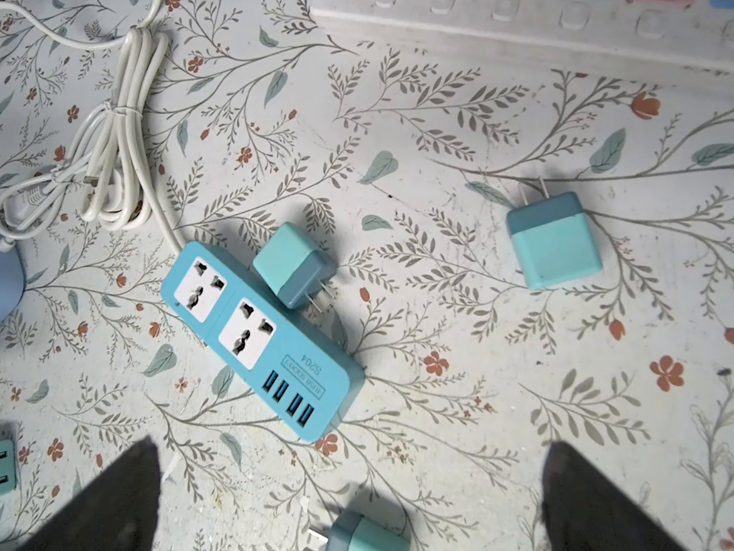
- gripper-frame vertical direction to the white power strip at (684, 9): up
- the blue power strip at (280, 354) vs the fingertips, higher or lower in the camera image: higher
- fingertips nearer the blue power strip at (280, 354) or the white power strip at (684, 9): blue power strip
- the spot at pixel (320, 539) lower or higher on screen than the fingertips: lower
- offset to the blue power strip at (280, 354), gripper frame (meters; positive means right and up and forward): -0.04, -0.11, 0.15
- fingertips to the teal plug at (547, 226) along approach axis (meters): 0.15
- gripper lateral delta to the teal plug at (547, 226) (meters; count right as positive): 0.12
